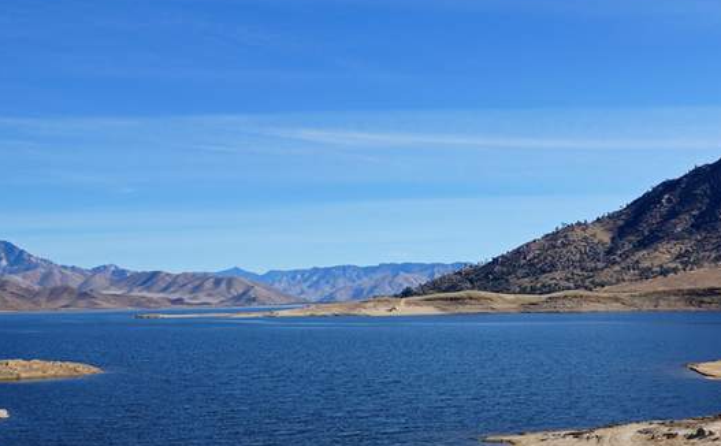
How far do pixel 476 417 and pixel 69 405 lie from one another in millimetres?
33122

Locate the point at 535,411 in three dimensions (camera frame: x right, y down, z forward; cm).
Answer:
(1222, 1313, 6686)

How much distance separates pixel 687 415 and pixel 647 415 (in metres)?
2.53

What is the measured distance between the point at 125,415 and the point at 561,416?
31.0 metres

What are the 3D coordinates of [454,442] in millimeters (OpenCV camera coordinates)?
(5353, 12469, 54328)

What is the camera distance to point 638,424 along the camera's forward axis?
5566cm

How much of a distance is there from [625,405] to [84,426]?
1492 inches

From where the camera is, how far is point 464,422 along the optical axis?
62351 mm

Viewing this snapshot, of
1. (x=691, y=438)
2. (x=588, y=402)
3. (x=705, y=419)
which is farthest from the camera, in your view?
(x=588, y=402)

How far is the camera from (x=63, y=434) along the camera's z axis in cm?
6063

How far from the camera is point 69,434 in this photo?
2380 inches

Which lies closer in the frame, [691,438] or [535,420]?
[691,438]

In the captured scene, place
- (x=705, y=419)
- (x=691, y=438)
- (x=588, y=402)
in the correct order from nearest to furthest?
(x=691, y=438) → (x=705, y=419) → (x=588, y=402)

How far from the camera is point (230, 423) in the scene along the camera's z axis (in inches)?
2502

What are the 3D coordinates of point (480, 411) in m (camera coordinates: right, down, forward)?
(8.46, 13.23, 67.31)

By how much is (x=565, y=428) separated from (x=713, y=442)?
1185 cm

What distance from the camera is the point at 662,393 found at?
7596 centimetres

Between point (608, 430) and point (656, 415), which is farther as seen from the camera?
point (656, 415)

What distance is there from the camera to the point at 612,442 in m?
49.9

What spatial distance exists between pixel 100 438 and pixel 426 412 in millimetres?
22154

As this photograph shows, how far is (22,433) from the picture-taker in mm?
61680

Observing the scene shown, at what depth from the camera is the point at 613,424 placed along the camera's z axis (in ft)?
193
